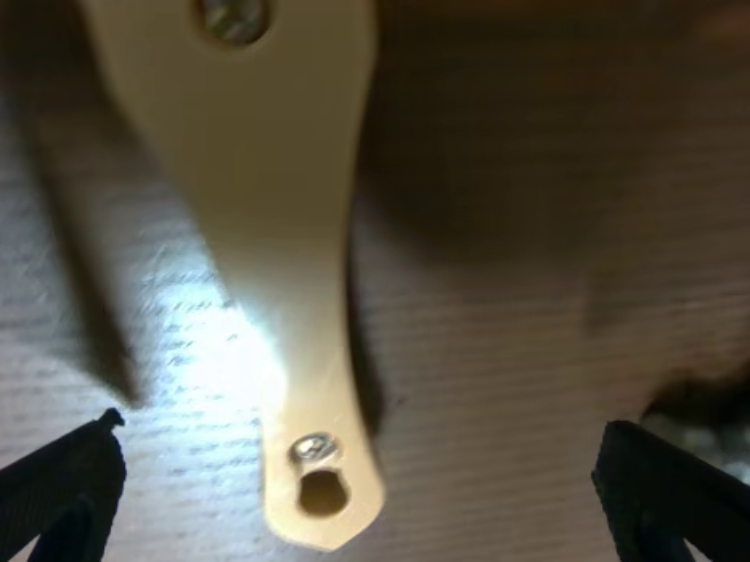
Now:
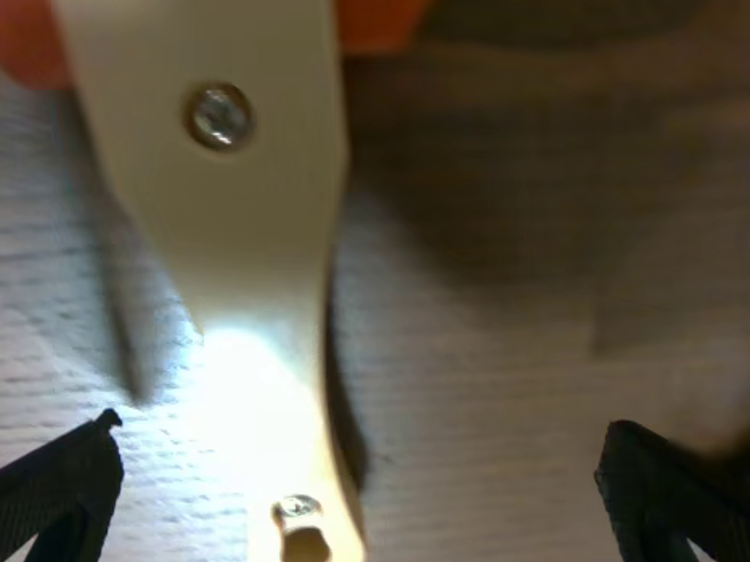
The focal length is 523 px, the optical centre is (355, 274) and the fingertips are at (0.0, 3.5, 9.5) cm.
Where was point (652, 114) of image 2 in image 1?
[683, 19]
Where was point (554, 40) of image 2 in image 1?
out of view
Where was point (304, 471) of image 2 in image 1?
[321, 407]
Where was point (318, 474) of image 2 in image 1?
[337, 411]
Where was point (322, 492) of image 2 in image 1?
[341, 430]
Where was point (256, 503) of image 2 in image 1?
[273, 448]
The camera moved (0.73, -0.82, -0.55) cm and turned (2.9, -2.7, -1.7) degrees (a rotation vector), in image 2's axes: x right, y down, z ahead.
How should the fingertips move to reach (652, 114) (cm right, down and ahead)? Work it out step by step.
Same point in image 1: (683, 19)
Lens distortion: small
Without the rotation = (683, 19) rotated by (-2.9, 2.7, 1.7) degrees = (718, 54)
Disparity in x = 718 − 652 = 66 px
Pixels from centre = 718 − 355 = 363 px
Depth = (focal length × move right − pixels from centre × move ahead) ÷ disparity = (523 × 0.73 − 363 × (-0.55)) ÷ 66 = (381.79 − (-199.65)) ÷ 66 = 581.44 ÷ 66 = 8.8 cm
Right of the camera = (x − centre x) × depth ÷ focal length = (652 − 355) × 8.8 ÷ 523 = 5.0 cm
Down from the camera = (y − centre y) × depth ÷ focal length = (114 − 274) × 8.8 ÷ 523 = -2.7 cm
From the fingertips = (right, down, depth) − fingertips = (5.0, -2.7, 8.8) − (0.0, 3.5, 9.5) = (5.0, -6.2, -0.7) cm
Between the fingers? no
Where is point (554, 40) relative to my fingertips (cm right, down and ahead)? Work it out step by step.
Same point in image 1: out of view, so can't triangulate
Depth ≈ 8.6 cm
Right of the camera = (x − centre x) × depth ÷ focal length = (554 − 355) × 8.6 ÷ 523 = 3.3 cm
Down from the camera = (y − centre y) × depth ÷ focal length = (40 − 274) × 8.6 ÷ 523 = -3.8 cm
From the fingertips = (right, down, depth) − fingertips = (3.3, -3.8, 8.6) − (0.0, 3.5, 9.5) = (3.3, -7.3, -0.9) cm
Between the fingers? no
